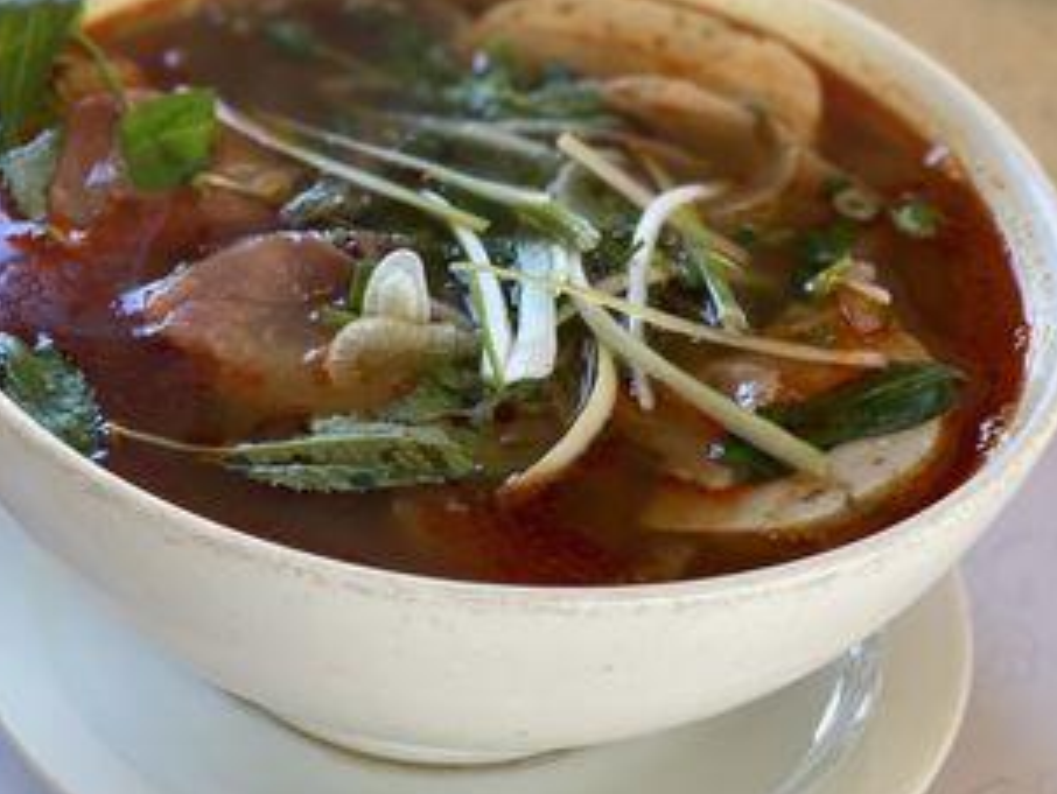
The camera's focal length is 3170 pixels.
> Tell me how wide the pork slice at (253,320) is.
34 mm
